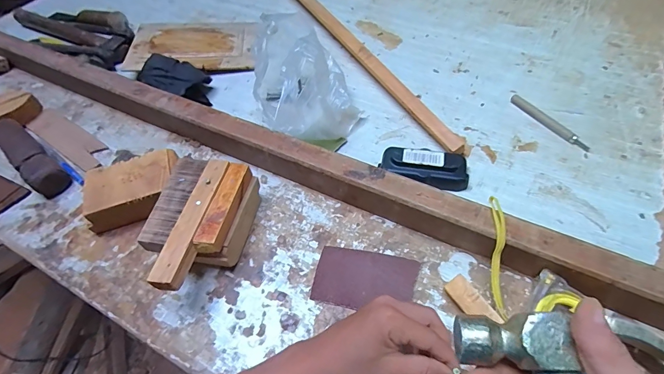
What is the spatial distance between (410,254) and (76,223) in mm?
408

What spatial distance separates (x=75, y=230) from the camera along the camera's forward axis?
432mm

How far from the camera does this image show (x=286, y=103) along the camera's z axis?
43.9 cm

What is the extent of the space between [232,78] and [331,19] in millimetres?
214

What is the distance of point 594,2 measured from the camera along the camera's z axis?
703mm

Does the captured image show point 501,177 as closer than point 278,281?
No

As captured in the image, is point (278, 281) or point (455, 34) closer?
point (278, 281)

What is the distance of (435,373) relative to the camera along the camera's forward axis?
272 millimetres

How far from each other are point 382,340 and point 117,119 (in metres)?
0.52

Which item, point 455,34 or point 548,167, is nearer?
point 548,167

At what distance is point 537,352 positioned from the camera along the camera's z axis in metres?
0.18

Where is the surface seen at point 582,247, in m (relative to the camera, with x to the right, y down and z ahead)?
(0.237, 0.057, 0.325)

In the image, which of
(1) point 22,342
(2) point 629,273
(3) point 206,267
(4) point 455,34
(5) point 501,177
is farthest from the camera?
(1) point 22,342

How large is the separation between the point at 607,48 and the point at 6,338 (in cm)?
160.9

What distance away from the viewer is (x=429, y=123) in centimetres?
47.4

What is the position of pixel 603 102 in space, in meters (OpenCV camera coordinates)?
(0.406, -0.126, 0.515)

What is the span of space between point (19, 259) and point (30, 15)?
67.9 centimetres

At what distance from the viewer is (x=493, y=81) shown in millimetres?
561

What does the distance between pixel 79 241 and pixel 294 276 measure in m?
0.27

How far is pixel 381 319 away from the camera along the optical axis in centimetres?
27.5

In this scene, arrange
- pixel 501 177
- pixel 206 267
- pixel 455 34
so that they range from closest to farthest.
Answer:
1. pixel 206 267
2. pixel 501 177
3. pixel 455 34

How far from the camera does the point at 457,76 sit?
0.57m

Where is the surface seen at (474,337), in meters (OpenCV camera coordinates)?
(0.079, 0.083, 0.191)
